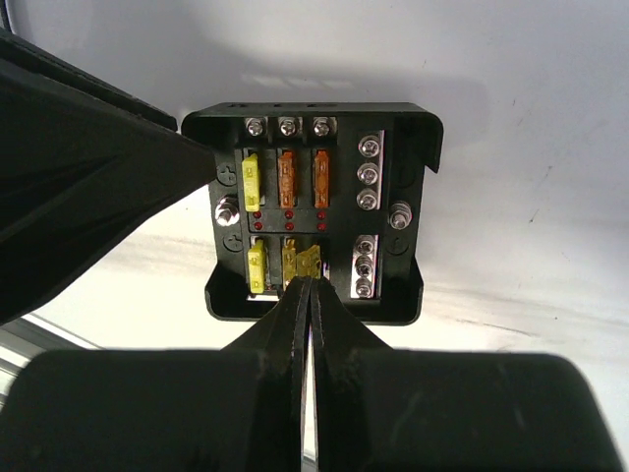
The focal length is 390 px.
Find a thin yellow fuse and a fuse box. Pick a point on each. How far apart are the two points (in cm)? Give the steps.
Thin yellow fuse: pixel (250, 164), depth ≈ 13.6 cm
Fuse box: pixel (315, 191), depth ≈ 13.9 cm
Offset across the image ≈ 2.5 cm
Depth offset = 13.9 − 13.6 = 0.3 cm
Straight-line distance = √(offset across the image² + depth offset²) = √(2.5² + 0.3²) = 2.5 cm
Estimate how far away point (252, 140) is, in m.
0.14
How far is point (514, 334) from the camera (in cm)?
19.6
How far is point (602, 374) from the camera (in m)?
0.20
